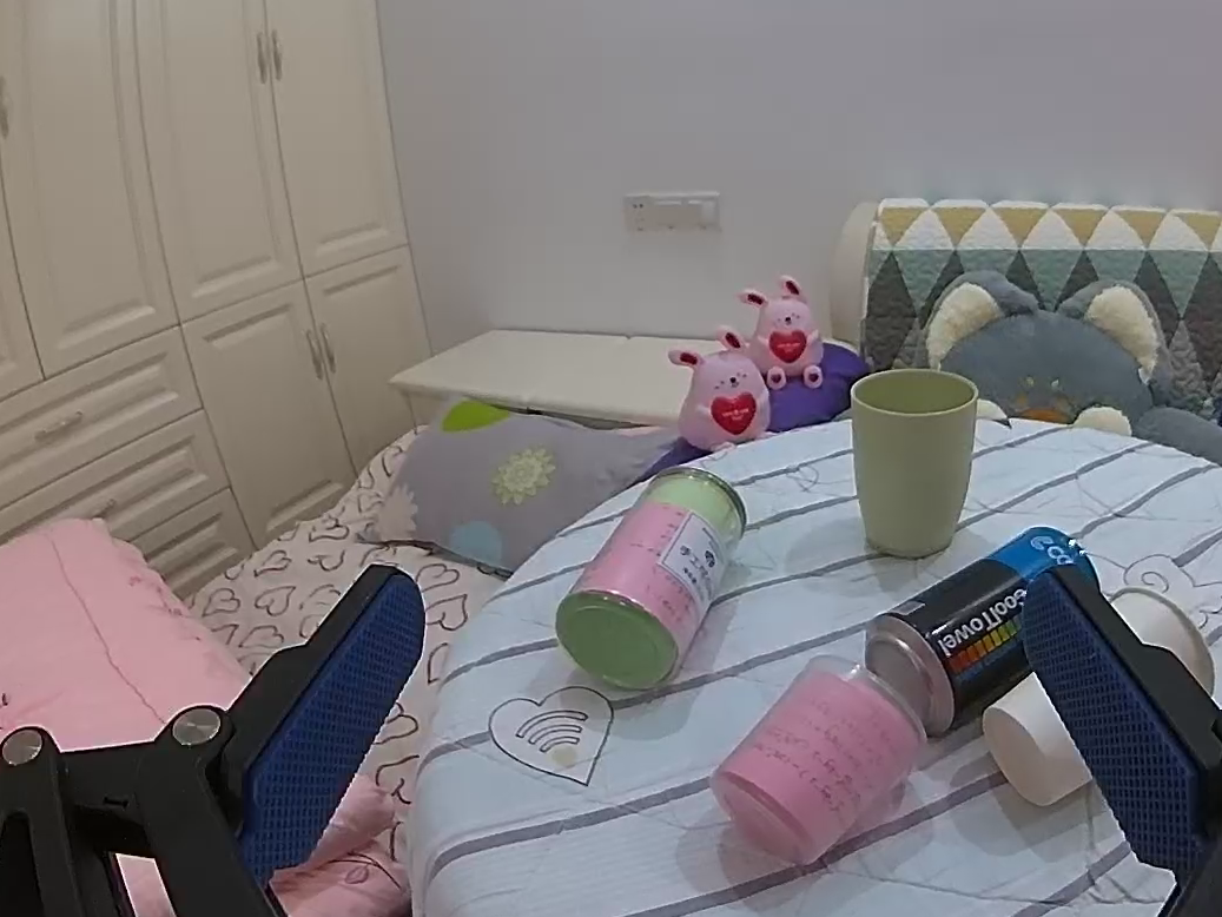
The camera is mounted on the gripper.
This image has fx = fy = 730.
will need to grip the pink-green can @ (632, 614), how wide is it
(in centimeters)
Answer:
about 6.3 centimeters
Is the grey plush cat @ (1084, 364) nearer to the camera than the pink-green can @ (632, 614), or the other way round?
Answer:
the pink-green can
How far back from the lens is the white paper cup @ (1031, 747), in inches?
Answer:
about 9.3 inches
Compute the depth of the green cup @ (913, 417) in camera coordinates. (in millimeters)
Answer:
about 404 millimeters
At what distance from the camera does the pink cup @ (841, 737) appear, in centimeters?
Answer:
about 24.8 centimeters
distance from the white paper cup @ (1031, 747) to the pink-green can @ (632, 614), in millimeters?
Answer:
about 191 millimeters
